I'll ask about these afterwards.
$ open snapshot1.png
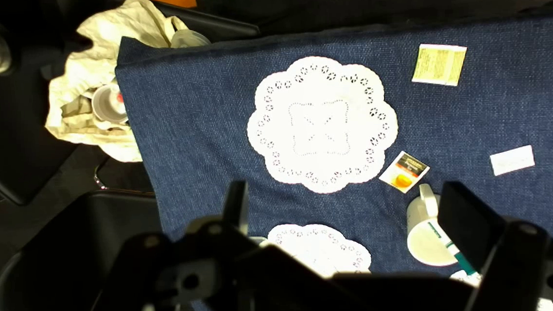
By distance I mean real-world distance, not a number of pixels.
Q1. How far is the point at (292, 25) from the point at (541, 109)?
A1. ~89.4 cm

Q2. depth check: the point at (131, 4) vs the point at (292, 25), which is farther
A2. the point at (292, 25)

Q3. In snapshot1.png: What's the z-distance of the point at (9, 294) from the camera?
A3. ~87.2 cm

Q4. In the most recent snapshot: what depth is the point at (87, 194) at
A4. ~108.5 cm

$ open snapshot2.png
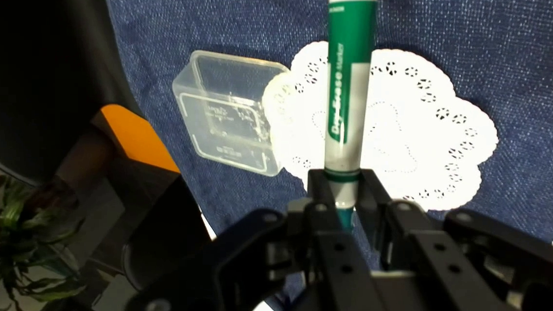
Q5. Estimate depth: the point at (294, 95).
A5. ~38.1 cm

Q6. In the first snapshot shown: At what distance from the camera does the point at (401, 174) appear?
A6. ~61.7 cm

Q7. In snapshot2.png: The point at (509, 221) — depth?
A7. ~37.9 cm

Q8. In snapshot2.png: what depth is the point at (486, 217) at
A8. ~12.2 cm

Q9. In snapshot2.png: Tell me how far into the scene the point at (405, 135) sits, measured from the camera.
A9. ~35.8 cm

